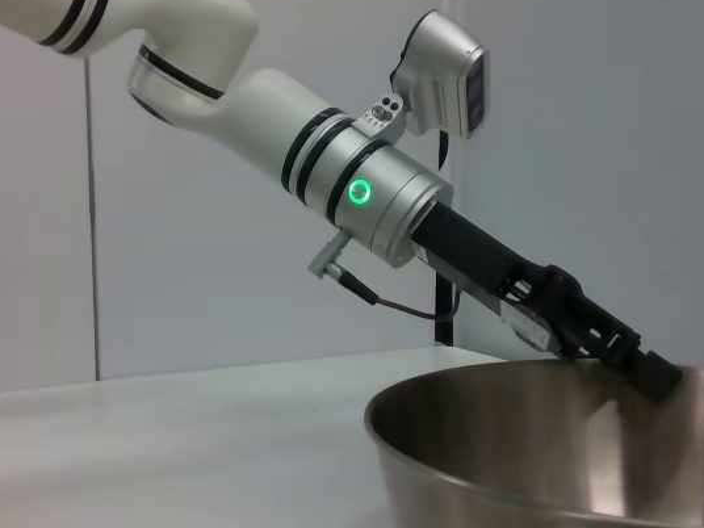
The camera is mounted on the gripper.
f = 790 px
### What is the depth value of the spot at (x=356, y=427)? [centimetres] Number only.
63.3

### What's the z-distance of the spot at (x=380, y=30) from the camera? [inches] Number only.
36.8

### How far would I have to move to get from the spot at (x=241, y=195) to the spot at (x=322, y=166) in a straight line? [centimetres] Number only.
41.5

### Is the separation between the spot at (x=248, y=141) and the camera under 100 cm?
Yes

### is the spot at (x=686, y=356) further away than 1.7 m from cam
No

